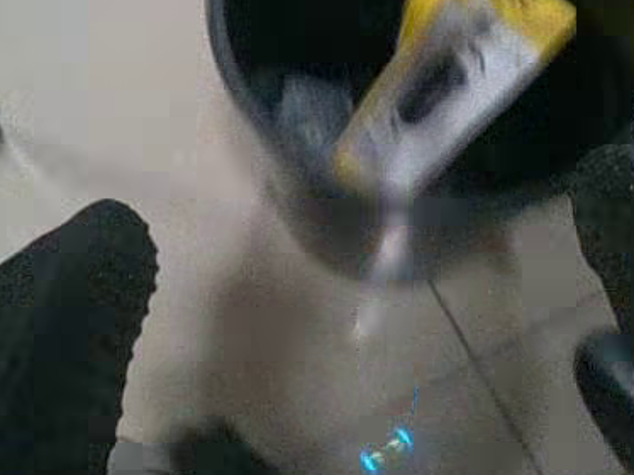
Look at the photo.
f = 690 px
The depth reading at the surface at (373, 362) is 57 cm.
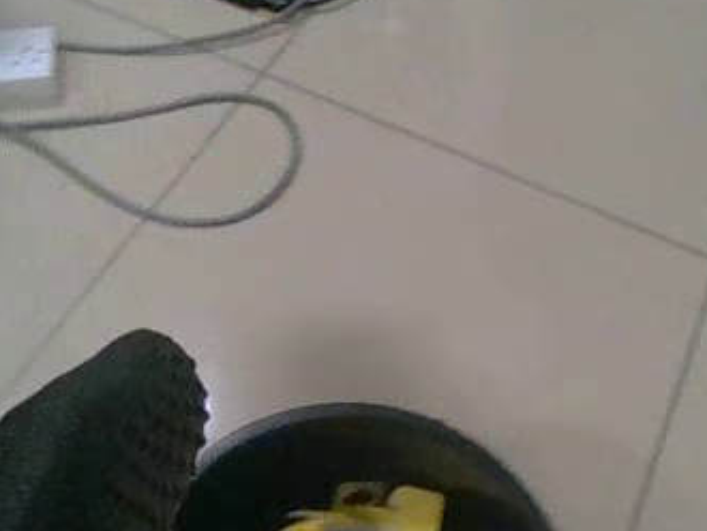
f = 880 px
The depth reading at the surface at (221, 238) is 91 cm.
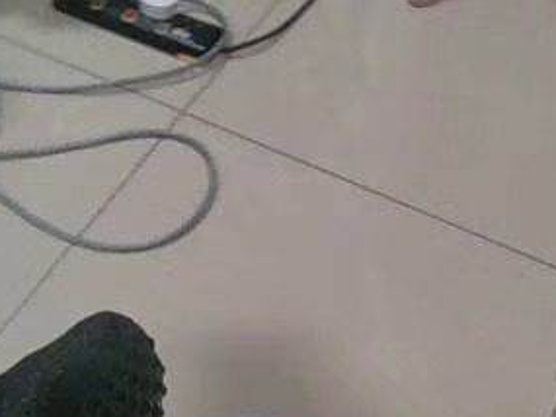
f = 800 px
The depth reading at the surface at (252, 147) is 101 cm.
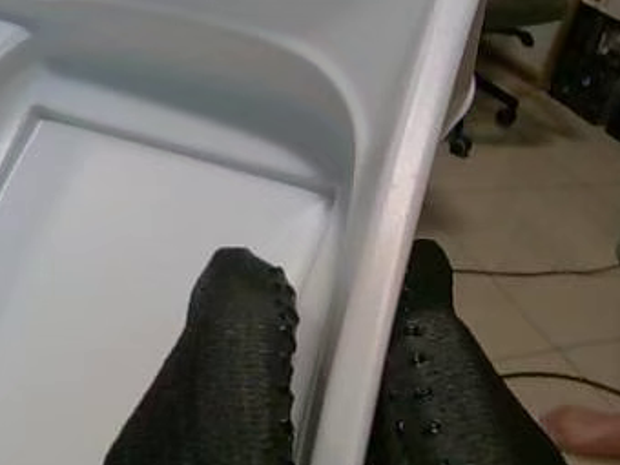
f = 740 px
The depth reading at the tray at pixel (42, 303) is 13 cm.
